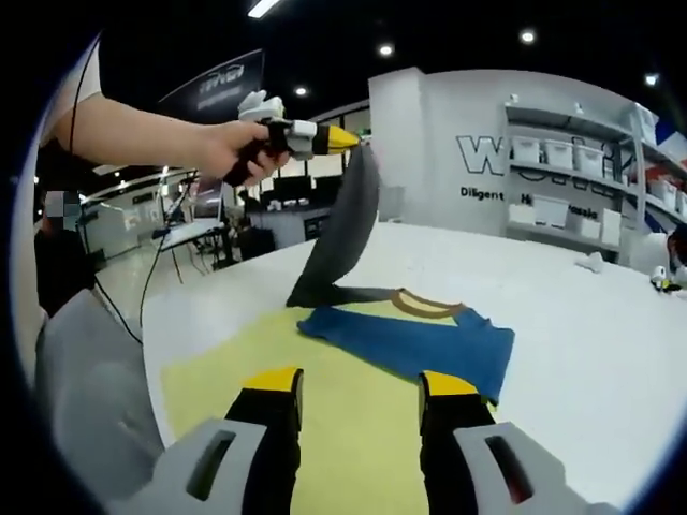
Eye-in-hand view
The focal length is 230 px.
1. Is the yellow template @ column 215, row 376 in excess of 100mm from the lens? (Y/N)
Y
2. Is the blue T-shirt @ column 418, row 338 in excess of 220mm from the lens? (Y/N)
Y
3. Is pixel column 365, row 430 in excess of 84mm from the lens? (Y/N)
Y
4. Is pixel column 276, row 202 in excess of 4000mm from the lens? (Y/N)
N
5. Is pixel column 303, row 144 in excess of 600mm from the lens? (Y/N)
N
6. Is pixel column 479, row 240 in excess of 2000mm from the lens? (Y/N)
N
